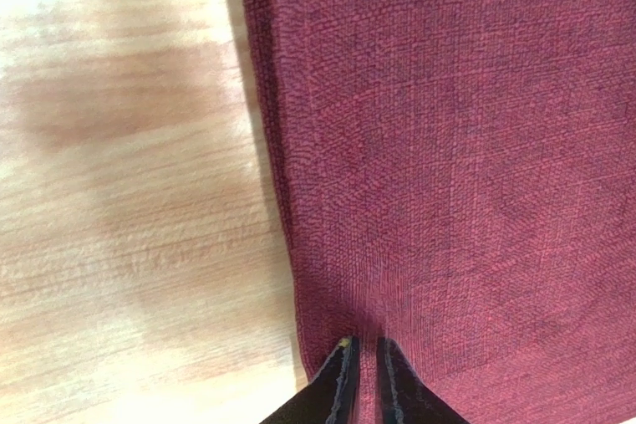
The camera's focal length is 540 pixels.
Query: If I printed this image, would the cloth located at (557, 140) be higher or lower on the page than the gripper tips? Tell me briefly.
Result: In the image, the cloth located at (557, 140) appears higher than the gripper tips.
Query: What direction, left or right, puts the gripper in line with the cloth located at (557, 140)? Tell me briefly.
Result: right
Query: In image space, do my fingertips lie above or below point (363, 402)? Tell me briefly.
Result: The fingertips appear above point (363, 402) in the shot.
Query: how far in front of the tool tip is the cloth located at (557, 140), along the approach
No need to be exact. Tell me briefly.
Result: Something like 35 millimetres.
